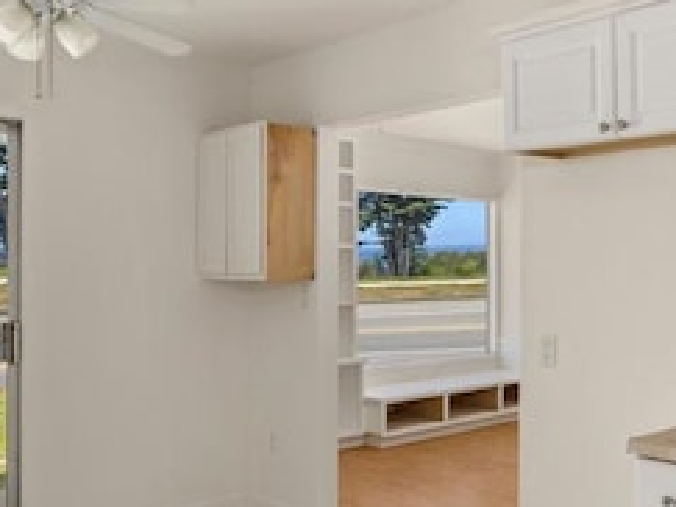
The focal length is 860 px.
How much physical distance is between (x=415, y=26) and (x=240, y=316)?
1969 millimetres

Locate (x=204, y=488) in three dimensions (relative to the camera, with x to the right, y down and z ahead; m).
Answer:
(-0.73, 1.35, 4.94)

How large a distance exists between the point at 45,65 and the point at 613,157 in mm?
1962

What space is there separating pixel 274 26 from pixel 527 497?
2541mm

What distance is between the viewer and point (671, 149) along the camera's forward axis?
2909mm

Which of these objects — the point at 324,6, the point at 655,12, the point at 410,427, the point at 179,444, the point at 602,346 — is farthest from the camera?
the point at 410,427

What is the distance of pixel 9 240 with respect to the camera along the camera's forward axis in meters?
4.48

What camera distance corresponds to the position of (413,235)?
25.2 ft

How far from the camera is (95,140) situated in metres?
4.67

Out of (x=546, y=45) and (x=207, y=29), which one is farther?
(x=207, y=29)

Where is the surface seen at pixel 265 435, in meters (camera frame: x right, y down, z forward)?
(-0.39, 1.06, 5.00)

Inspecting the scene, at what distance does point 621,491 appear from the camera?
3.04 metres

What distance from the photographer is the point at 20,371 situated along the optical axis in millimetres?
4413

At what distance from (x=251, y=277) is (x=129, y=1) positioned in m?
1.94

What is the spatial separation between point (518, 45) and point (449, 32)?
38.8 inches

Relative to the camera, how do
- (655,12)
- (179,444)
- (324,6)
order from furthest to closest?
1. (179,444)
2. (324,6)
3. (655,12)

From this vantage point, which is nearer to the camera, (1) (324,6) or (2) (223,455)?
(1) (324,6)

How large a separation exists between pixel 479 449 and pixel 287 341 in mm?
2446

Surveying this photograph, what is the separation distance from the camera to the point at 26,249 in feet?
14.6

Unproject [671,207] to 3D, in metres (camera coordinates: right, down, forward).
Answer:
(1.18, -0.16, 2.92)

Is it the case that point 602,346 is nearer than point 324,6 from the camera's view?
Yes

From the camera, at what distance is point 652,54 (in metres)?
2.56

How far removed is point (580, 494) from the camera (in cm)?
319
